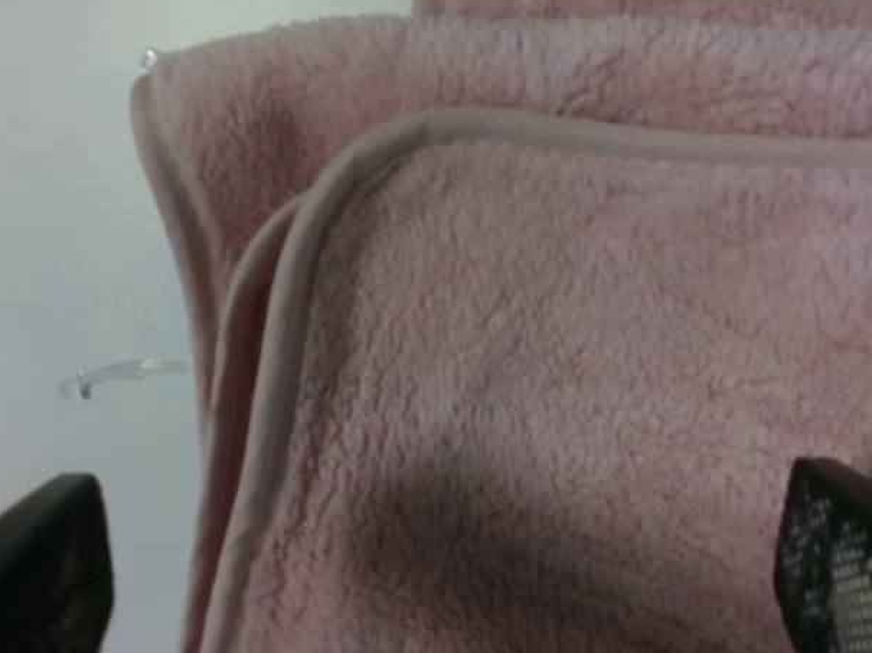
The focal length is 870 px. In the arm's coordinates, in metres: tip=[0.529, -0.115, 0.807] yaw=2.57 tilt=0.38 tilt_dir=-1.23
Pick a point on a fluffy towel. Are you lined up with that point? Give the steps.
Fluffy towel: pixel (562, 343)
Going straight down, the gripper lands at: (508, 435)
Offset right in the image ≈ 0.009 m
Offset up in the image ≈ 0.017 m
Image right, in the arm's axes = (cos(yaw), sin(yaw)) = (cos(2.57), sin(2.57)) = (-0.841, 0.541)
Image up, in the arm's axes = (-sin(yaw), cos(yaw)) = (-0.541, -0.841)
Move = offset right × image right + offset up × image up = 0.009 × (-0.841, 0.541) + 0.017 × (-0.541, -0.841) = (-0.017, -0.009) m
New position = tip + move = (0.529, -0.115) + (-0.017, -0.009) = (0.512, -0.124) m
Distance to move = √((-0.017)² + (-0.009)²) = 0.019 m
Lined up (within 0.02 m)? 0.019 < 0.02, so yes
